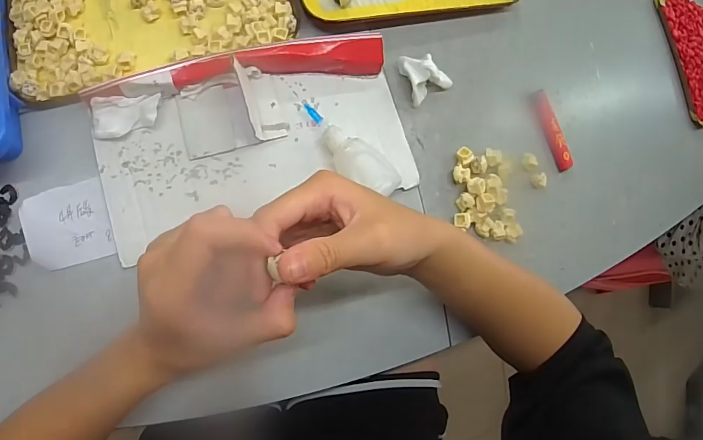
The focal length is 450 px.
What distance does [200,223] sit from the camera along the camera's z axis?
0.193 meters

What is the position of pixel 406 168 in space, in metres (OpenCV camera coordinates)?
(0.045, -0.040, 0.355)

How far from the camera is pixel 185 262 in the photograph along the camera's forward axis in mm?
194

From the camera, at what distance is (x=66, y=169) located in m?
0.287

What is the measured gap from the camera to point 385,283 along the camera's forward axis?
354mm

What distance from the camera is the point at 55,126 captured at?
28.0 cm

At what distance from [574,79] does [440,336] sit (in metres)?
0.297

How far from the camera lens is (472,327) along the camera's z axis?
34.0cm

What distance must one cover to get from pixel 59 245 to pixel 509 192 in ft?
1.221

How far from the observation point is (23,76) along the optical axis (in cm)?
25.5

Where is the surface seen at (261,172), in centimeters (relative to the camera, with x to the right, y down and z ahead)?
(-6.7, -3.5, 32.5)

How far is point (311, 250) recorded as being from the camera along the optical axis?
215mm

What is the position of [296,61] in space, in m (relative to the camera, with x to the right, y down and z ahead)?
(-0.039, -0.119, 0.319)

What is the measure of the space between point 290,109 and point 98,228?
0.171 metres

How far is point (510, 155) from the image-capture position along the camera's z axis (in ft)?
1.263

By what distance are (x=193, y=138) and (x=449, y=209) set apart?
0.212 m
